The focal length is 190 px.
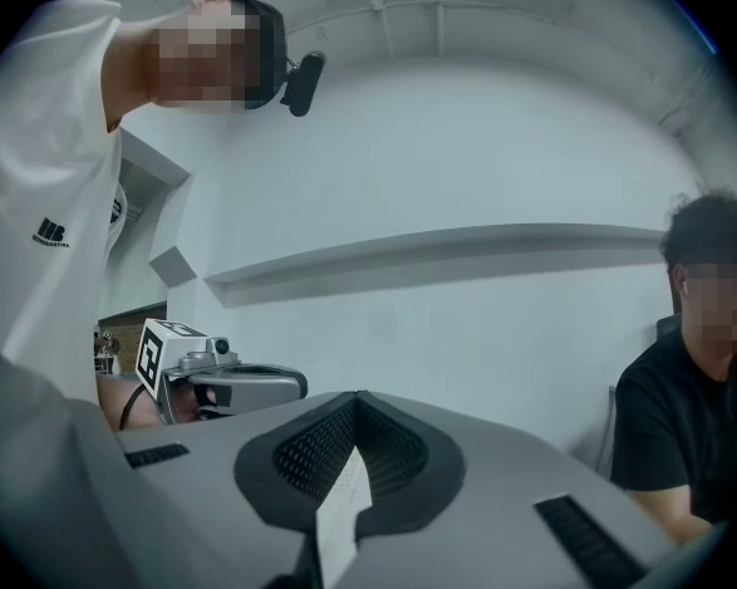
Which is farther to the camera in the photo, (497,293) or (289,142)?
(289,142)

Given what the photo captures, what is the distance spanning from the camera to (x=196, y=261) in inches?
32.16

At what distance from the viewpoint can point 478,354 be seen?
668 millimetres

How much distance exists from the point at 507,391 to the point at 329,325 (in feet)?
2.62

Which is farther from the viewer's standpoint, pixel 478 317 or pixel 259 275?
pixel 259 275

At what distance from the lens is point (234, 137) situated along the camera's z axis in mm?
1080

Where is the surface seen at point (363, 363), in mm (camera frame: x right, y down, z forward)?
(-20, 286, 753)

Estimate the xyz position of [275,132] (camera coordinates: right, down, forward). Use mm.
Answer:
(-604, -1085, 945)

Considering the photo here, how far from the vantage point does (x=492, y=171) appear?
0.62 m

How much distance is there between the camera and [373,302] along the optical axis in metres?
0.78

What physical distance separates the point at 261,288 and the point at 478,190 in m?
1.09

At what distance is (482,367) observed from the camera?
0.66 m

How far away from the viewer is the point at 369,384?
733mm

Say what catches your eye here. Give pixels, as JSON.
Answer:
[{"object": "small white strip", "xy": [339, 520]}]

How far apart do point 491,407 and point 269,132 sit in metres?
1.99

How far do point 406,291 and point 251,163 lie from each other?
47.38 inches

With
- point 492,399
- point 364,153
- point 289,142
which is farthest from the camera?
point 289,142

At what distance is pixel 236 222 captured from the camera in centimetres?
84.1
